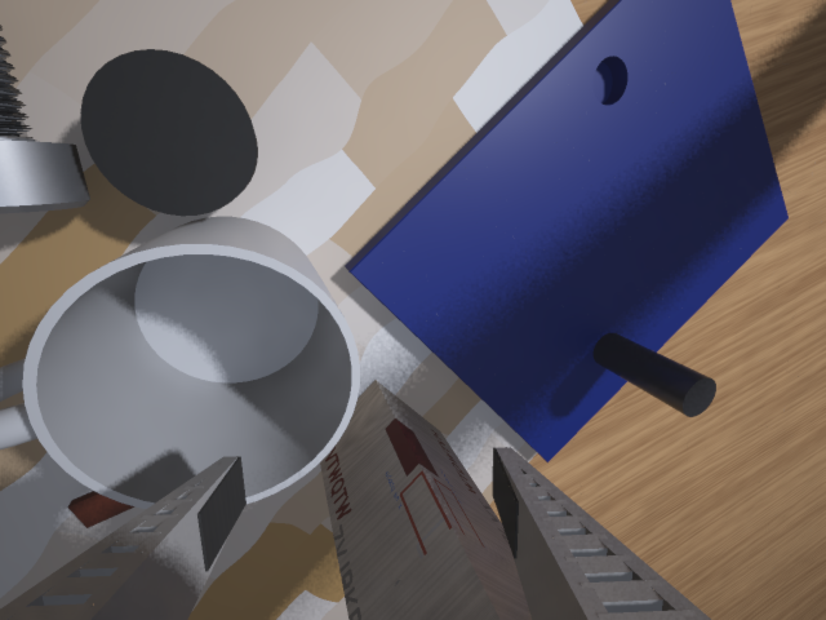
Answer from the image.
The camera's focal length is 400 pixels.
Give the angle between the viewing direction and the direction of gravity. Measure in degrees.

27 deg

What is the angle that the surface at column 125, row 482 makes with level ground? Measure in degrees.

90 deg

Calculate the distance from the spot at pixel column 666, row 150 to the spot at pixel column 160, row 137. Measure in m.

0.22 meters

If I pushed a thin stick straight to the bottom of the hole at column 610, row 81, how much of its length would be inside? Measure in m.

0.01 meters

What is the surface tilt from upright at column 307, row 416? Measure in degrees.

1 deg

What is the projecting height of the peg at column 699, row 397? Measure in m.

0.06 meters

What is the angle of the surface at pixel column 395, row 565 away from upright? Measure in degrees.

0 deg

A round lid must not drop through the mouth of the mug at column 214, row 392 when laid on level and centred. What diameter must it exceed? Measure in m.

0.07 meters

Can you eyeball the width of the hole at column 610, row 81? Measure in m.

0.02 meters

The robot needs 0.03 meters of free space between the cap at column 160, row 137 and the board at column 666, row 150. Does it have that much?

yes

